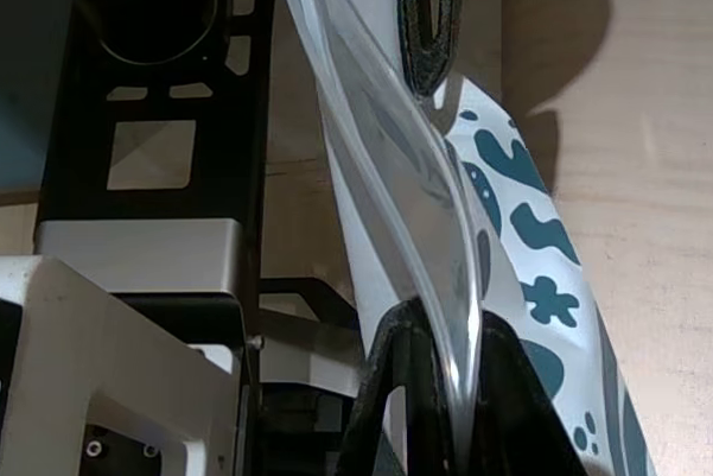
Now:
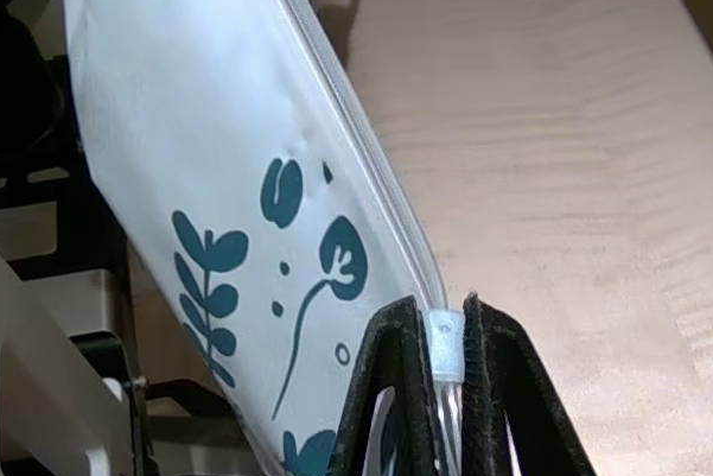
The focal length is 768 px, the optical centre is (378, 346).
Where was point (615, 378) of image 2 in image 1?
out of view
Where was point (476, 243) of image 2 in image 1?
[647, 351]
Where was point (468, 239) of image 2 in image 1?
[638, 342]
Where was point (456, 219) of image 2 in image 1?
[629, 310]
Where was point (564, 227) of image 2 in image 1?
out of view
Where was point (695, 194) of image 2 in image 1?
out of view
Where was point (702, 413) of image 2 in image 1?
out of view
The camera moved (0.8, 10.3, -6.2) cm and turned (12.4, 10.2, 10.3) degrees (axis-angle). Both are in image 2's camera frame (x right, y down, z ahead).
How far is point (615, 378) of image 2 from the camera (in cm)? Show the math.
Match in image 1: out of view, so can't triangulate
Depth ≈ 32.9 cm
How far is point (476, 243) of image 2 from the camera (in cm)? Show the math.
Match in image 1: (647, 351)
Lens distortion: small
Without the rotation = (647, 351) rotated by (-12.4, -10.2, -10.3) degrees = (516, 480)
Parallax in y = 480 − 243 = 237 px
Pixels from centre = 480 − 346 = 134 px
Depth = (focal length × move down − pixels from centre × move ahead) / parallax = (768 × 10.3 − 134 × (-6.2)) / 237 = (7910.4 − (-830.8)) / 237 = 8741.2 / 237 = 36.9 cm
